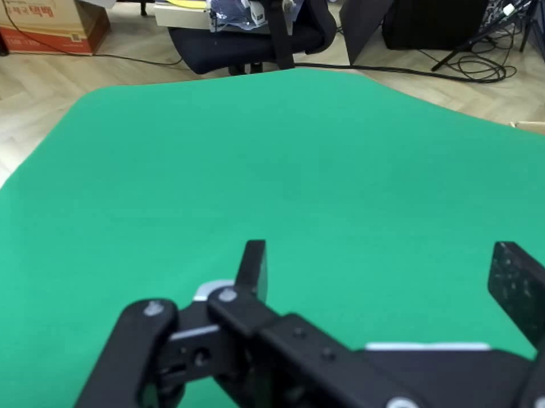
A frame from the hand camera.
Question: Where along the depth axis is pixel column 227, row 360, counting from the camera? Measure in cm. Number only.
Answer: 11.8

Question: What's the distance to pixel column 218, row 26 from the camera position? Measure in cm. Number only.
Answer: 140.9

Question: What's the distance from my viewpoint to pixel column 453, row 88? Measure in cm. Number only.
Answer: 215.1

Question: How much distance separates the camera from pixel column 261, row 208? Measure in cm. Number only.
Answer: 47.1

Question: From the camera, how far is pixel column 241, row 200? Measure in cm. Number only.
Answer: 48.1

